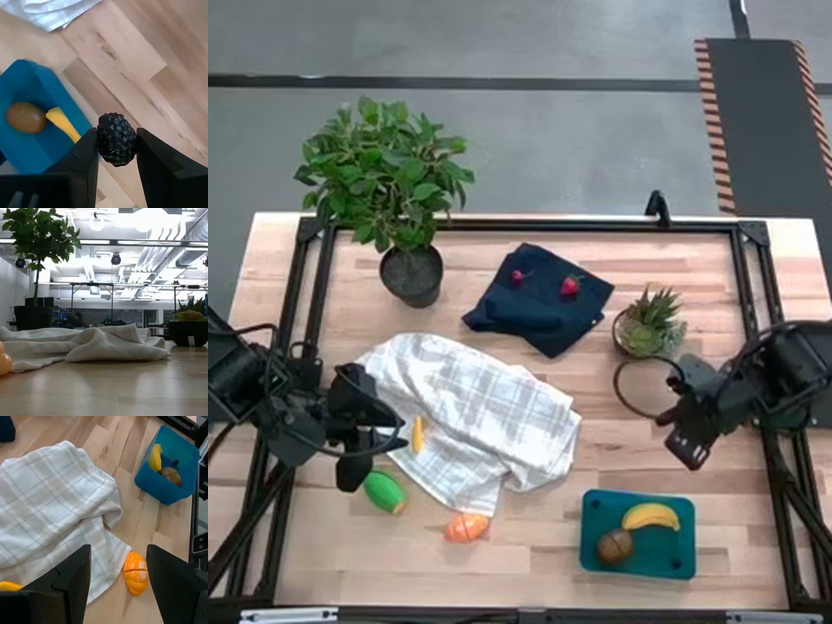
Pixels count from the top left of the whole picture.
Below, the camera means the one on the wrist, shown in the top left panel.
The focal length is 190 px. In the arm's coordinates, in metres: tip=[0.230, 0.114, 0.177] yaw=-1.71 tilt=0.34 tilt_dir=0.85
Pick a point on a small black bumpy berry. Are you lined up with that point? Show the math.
Small black bumpy berry: at (116, 139)
Spot straight below the gripper: (119, 135)
Offset right in the picture ≈ 0.002 m
Offset up in the picture ≈ 0.003 m
Picture right, in the arm's axes = (cos(yaw), sin(yaw)) = (cos(-1.71), sin(-1.71)) = (-0.139, -0.990)
Picture up, in the arm's axes = (-sin(yaw), cos(yaw)) = (0.990, -0.139)
Move = offset right × picture right + offset up × picture up = 0.002 × (-0.139, -0.990) + 0.003 × (0.990, -0.139) = (0.003, -0.002) m
Target = tip + move = (0.230, 0.114) + (0.003, -0.002) = (0.233, 0.112) m
Distance to move = √(0.003² + (-0.002)²) = 0.004 m
Lined up (within 0.02 m)? 0.004 < 0.02, so yes
